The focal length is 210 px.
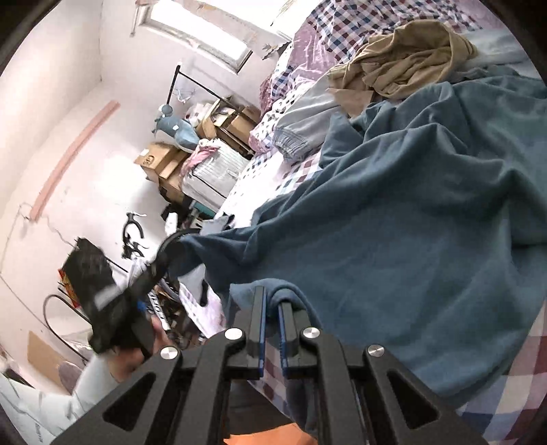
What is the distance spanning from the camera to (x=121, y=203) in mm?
1704

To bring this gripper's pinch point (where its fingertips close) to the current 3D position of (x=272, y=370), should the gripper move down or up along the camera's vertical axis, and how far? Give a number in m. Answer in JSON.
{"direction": "down", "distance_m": 0.140}

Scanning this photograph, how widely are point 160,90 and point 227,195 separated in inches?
57.19

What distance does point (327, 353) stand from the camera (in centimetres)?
6.7

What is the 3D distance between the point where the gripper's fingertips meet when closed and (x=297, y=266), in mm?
114

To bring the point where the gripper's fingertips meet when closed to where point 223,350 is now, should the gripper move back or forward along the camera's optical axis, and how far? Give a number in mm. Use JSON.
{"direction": "back", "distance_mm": 60}

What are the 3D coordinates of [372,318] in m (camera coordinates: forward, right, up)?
(0.143, 0.081, -0.063)

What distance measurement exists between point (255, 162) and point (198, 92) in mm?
1174

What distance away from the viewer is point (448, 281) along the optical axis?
0.336 ft

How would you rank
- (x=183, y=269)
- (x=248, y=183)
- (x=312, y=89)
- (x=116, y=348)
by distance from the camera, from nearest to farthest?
(x=116, y=348), (x=183, y=269), (x=312, y=89), (x=248, y=183)

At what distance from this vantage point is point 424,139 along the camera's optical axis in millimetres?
113

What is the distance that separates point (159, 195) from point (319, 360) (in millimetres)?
2192

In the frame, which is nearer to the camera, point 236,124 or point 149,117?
point 236,124

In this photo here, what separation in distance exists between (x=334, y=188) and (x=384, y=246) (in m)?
0.07

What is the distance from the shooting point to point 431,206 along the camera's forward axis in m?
0.13

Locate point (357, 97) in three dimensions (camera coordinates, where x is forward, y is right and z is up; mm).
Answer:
(353, 190, 305)

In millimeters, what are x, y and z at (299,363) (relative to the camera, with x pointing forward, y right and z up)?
(68, 11, -47)

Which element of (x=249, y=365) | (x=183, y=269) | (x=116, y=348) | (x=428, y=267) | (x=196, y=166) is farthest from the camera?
(x=196, y=166)

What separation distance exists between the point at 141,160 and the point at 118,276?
1.12m

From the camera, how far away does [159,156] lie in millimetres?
1541

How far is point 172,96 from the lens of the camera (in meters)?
1.43

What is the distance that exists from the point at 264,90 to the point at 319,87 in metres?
0.83

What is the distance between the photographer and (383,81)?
0.876 ft

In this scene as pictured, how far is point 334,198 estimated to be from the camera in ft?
0.66

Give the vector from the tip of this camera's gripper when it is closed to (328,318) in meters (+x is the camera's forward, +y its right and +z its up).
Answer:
(0.049, 0.053, -0.038)

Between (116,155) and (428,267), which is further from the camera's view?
(116,155)

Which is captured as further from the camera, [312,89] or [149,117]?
[149,117]
